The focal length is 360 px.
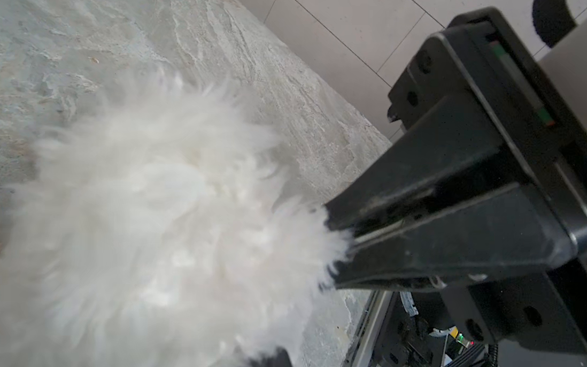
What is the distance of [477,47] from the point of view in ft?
0.374

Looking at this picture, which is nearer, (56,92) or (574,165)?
(574,165)

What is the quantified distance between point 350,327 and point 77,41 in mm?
430

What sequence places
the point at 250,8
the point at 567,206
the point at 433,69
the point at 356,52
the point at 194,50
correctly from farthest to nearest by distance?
the point at 250,8 > the point at 356,52 > the point at 194,50 > the point at 433,69 > the point at 567,206

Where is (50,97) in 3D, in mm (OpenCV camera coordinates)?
(-247, -82, 341)

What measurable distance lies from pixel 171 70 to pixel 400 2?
39.5cm

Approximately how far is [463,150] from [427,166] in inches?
0.44

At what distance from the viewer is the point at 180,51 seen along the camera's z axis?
1.587ft

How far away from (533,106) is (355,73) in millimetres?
606

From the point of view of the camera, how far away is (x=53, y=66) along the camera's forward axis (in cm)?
36.2

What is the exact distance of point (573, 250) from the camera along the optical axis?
9.8cm

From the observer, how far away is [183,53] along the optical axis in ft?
1.581

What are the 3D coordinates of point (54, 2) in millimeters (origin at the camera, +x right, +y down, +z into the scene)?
(-296, -208, 409)

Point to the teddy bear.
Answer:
(148,211)

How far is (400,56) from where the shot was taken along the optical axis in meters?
0.638

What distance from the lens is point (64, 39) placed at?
38.8 centimetres

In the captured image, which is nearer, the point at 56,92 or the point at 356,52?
the point at 56,92

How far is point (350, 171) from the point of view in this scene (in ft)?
1.754
